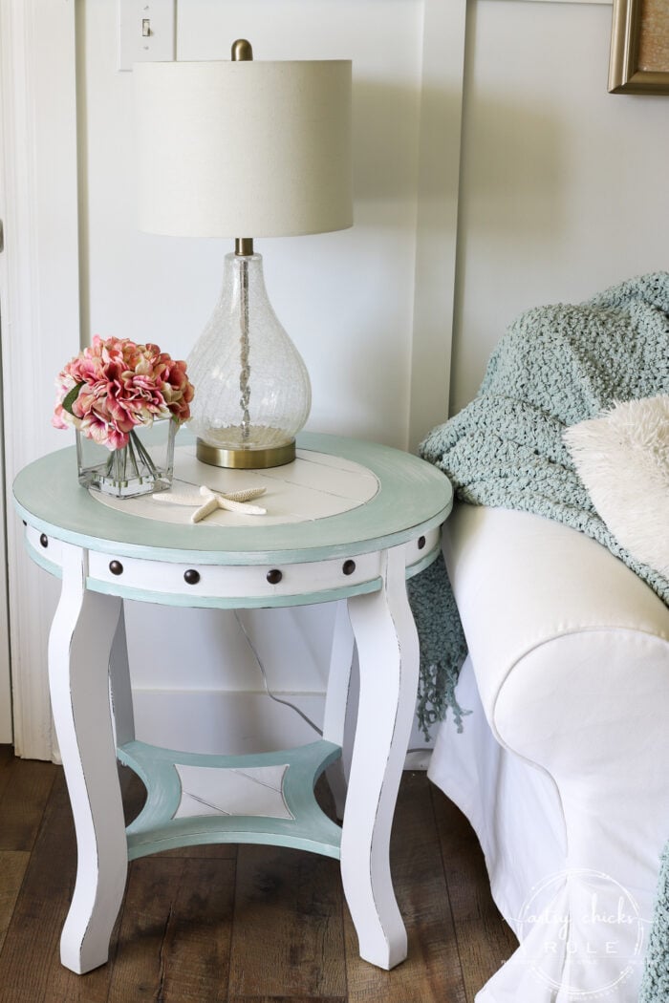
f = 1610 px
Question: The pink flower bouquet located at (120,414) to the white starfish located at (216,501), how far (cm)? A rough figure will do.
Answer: around 18cm

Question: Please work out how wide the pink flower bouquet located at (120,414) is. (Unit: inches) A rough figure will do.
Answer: around 7in

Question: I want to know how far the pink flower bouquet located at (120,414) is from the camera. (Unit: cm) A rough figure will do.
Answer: around 220cm

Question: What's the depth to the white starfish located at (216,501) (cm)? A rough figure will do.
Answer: around 222cm

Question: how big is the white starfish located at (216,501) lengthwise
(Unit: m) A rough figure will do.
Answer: around 0.16m

